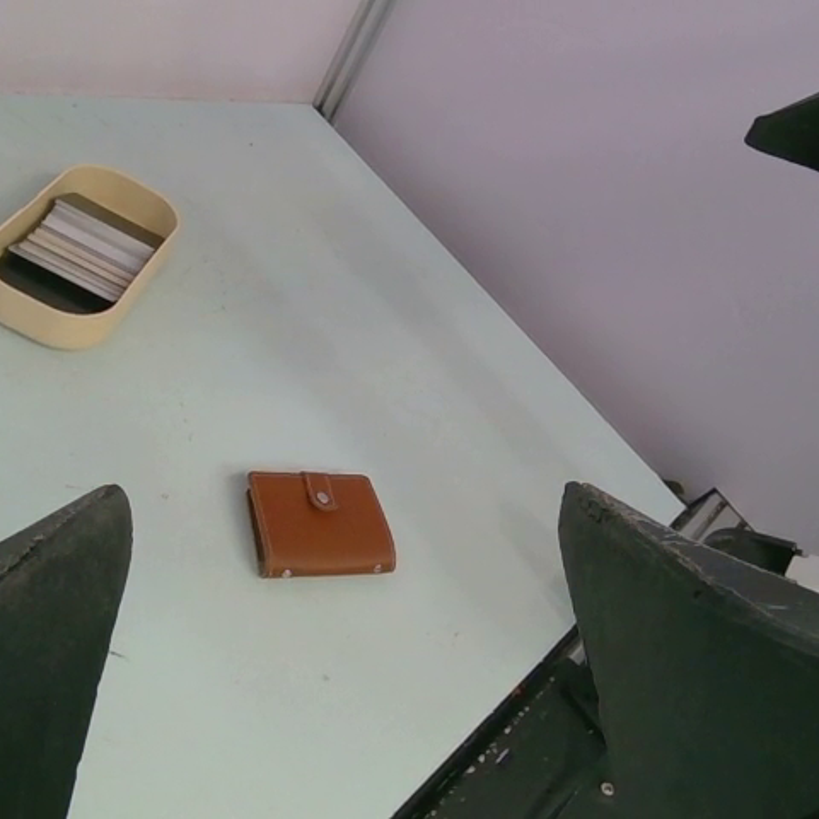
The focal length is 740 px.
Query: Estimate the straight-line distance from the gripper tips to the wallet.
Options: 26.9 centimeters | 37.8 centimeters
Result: 37.8 centimeters
